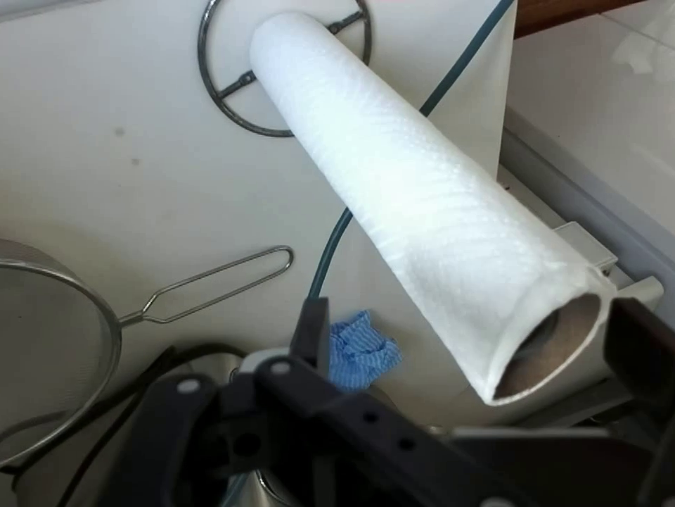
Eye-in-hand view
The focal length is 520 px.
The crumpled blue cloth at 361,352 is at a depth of 57.4 cm.
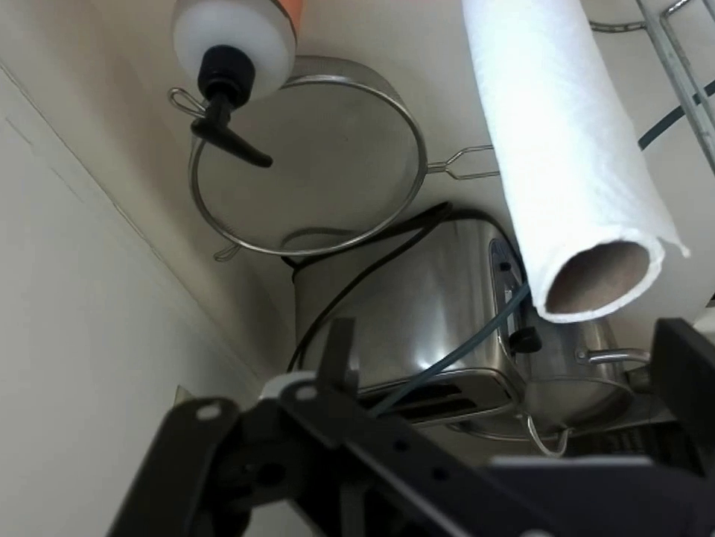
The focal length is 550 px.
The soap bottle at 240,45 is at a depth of 29.1 cm.
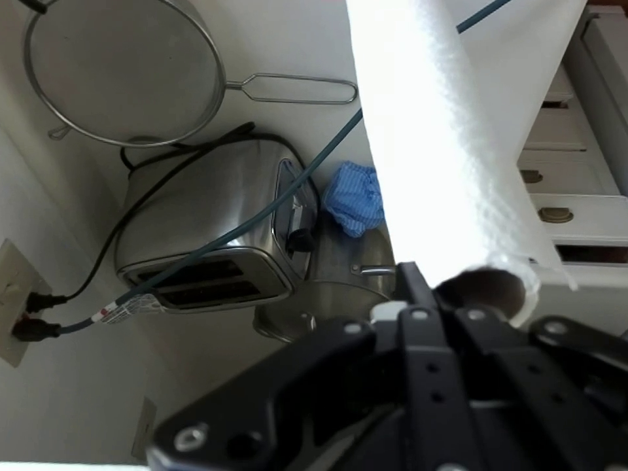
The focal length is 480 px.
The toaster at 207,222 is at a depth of 58.7 cm.
